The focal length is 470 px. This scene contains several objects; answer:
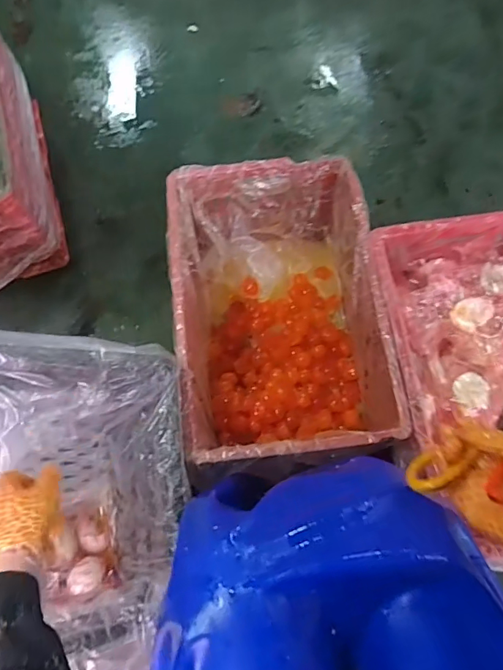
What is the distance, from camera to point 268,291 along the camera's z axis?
34.71 inches

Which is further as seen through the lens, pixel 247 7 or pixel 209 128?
pixel 247 7

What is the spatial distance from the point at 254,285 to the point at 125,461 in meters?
0.412

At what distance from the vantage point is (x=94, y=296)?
0.930 meters

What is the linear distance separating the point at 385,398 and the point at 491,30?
39.40 inches

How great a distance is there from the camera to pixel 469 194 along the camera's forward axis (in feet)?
3.079

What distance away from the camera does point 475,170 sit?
3.134ft

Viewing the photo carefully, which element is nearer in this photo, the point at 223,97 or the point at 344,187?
the point at 344,187

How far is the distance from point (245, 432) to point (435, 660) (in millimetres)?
417

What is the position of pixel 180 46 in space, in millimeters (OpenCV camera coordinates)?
(-171, -694, 1125)

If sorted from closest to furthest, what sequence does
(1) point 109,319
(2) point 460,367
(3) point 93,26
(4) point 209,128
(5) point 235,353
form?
(2) point 460,367 < (5) point 235,353 < (1) point 109,319 < (4) point 209,128 < (3) point 93,26

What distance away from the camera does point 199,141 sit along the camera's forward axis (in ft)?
3.377

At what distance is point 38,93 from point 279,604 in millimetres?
1185

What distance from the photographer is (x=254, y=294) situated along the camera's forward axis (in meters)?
0.885

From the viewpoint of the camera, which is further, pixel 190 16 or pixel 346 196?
pixel 190 16

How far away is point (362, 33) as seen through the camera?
111.2 centimetres

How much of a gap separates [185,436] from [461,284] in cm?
46.7

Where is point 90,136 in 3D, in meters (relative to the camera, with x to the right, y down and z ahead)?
(-0.365, -0.451, 1.065)

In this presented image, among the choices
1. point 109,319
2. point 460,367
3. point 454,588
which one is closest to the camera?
point 454,588

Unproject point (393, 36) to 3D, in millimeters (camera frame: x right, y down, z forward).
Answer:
(332, -700, 1097)

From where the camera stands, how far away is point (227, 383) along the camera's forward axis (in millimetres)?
794

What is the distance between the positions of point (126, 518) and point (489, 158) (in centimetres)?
95.9

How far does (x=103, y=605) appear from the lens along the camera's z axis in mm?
510
